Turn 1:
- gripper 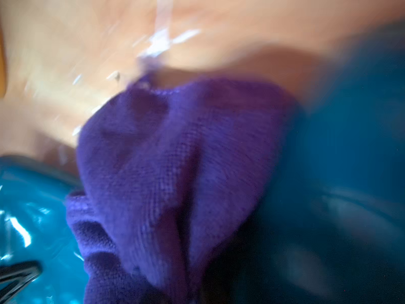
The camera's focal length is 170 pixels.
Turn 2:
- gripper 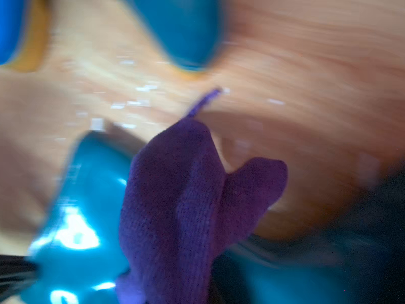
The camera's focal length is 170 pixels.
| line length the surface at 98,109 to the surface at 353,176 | 251 millimeters |
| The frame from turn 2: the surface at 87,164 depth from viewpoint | 151 millimeters |
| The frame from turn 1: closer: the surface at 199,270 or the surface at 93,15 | the surface at 199,270 |
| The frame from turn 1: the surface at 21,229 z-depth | 153 millimeters |
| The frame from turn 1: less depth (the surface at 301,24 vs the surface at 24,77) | the surface at 301,24 |
